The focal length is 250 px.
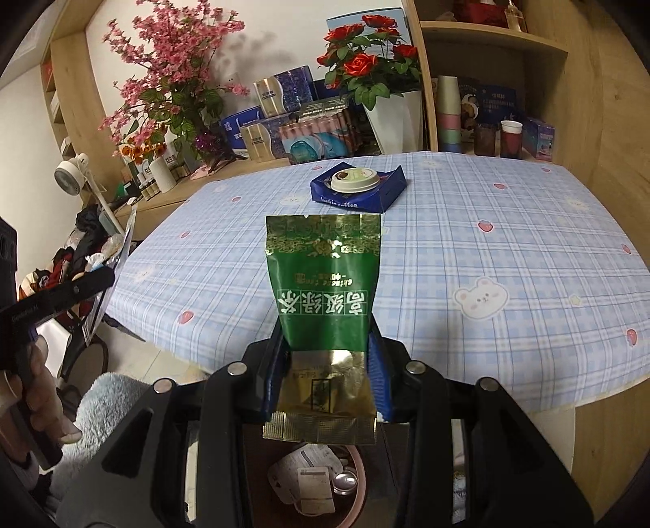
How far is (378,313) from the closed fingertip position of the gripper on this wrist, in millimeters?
145

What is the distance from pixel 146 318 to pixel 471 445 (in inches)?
18.23

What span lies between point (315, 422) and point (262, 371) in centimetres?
4.2

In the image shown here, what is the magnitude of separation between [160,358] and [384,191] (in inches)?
43.85

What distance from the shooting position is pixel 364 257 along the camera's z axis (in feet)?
0.361

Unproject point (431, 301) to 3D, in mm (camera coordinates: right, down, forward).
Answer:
(115, 46, 254)

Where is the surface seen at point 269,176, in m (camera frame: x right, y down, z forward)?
(-0.163, -0.243, 0.685)

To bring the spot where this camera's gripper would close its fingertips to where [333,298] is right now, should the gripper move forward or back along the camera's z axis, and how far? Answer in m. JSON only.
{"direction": "back", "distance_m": 0.024}

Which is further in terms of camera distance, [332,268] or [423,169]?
[423,169]

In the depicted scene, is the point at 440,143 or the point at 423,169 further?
the point at 440,143

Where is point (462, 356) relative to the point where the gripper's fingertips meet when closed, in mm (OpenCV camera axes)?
(128, 54, 69)

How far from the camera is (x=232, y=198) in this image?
62.4 centimetres

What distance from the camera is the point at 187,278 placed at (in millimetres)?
396

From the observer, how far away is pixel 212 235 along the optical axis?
0.494 m

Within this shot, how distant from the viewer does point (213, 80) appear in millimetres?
895

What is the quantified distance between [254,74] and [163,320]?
1.071m

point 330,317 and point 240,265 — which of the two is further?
point 240,265

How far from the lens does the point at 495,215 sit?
0.336 metres

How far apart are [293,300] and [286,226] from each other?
0.106 ft

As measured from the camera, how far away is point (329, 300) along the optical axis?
105mm

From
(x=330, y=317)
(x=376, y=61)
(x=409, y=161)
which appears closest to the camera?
(x=330, y=317)

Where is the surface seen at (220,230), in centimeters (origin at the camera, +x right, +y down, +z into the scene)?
(-22.4, -6.3, 49.8)

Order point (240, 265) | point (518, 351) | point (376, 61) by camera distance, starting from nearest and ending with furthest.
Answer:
point (518, 351) < point (240, 265) < point (376, 61)

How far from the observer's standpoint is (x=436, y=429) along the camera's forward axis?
5.1 centimetres

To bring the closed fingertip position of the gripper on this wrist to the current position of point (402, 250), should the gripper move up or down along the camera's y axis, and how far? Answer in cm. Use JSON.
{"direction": "up", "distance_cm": 4.9}

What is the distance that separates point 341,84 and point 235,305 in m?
0.596

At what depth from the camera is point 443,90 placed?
1.558 ft
